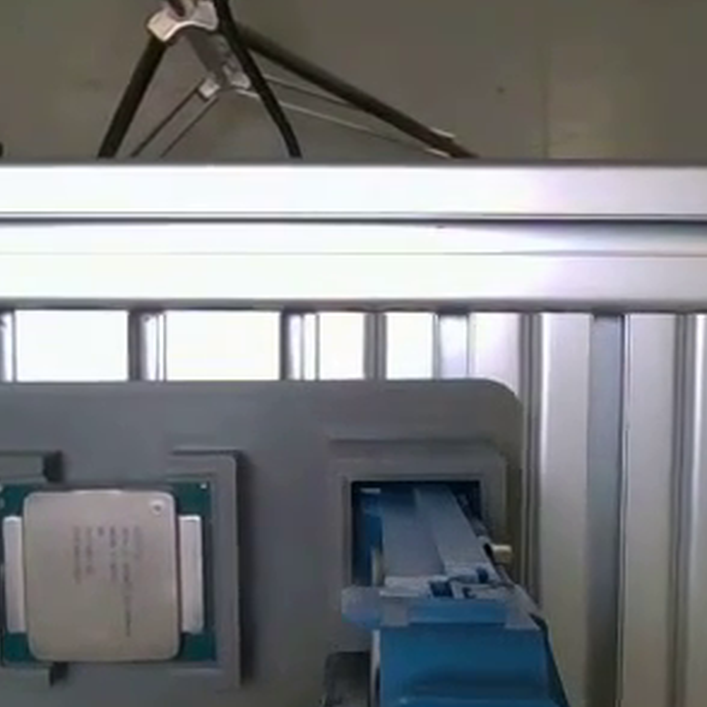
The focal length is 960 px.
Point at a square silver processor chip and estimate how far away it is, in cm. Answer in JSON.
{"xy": [102, 547], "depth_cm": 22.9}
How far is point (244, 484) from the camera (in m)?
0.24
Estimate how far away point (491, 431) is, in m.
0.24
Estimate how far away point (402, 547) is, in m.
0.18
